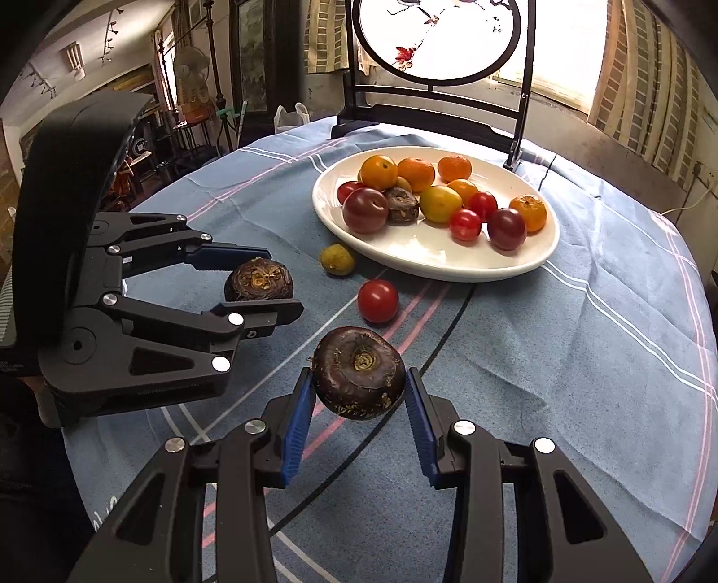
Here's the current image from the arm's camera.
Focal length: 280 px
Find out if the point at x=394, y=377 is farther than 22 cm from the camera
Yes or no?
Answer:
No
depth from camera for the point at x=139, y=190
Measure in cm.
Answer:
About 239.9 cm
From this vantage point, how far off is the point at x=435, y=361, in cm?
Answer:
About 17.1 cm
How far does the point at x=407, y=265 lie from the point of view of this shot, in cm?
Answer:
About 18.2 cm
